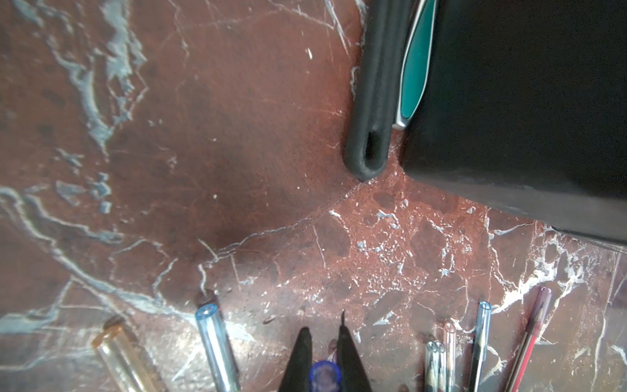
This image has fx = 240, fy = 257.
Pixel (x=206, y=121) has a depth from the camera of 0.109m.
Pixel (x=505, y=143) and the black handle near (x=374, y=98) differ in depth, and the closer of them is pixel (x=505, y=143).
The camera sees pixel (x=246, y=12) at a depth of 0.110m.
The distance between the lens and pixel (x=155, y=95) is 0.101m.
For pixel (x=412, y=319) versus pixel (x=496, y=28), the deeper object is pixel (x=412, y=319).
